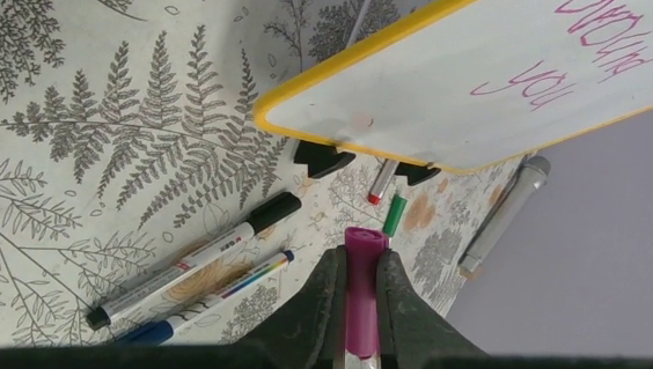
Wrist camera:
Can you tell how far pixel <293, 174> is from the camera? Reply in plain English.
Estimated at 0.331 m.
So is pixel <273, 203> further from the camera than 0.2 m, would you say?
yes
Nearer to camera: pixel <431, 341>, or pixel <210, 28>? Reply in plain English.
That would be pixel <431, 341>.
